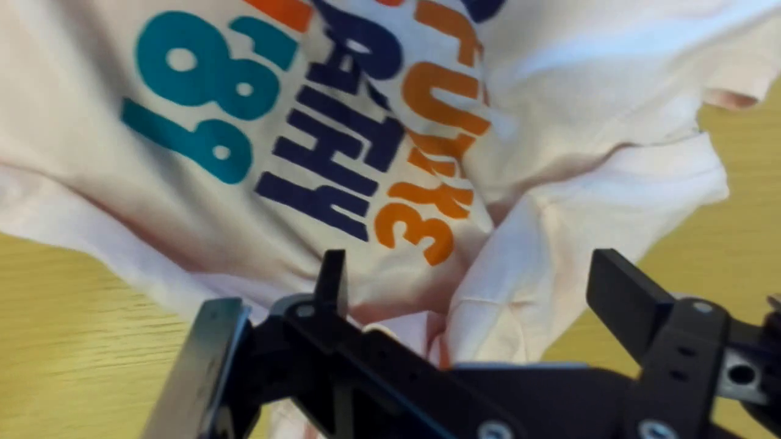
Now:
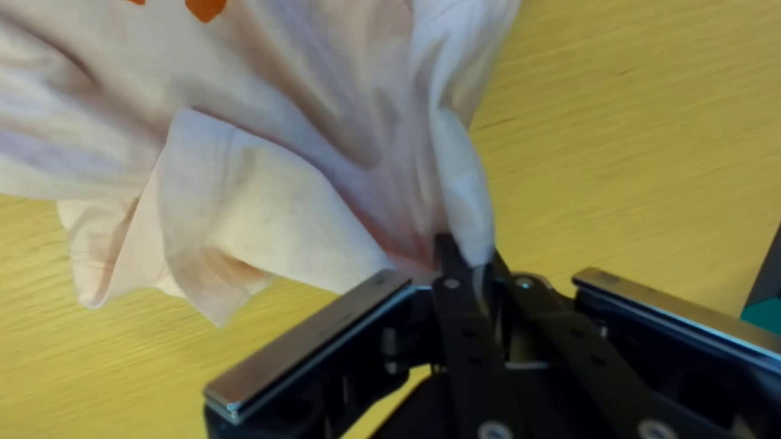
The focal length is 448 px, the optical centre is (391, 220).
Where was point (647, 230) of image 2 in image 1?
out of view
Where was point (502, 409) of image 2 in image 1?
on the gripper
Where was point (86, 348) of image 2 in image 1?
out of view
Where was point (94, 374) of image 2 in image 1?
out of view
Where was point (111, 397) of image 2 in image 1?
out of view
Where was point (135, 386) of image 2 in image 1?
out of view
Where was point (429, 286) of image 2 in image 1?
moved
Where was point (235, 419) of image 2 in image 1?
on the gripper
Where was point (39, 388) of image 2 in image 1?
out of view
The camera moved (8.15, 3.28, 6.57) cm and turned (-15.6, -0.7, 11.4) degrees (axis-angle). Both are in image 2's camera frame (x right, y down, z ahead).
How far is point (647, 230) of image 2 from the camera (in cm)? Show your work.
Same point in image 1: out of view, so can't triangulate
Estimated depth ≈ 28.2 cm
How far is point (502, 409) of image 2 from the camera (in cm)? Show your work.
Same point in image 1: it moves with the camera, so can't triangulate
Estimated depth ≈ 7.3 cm
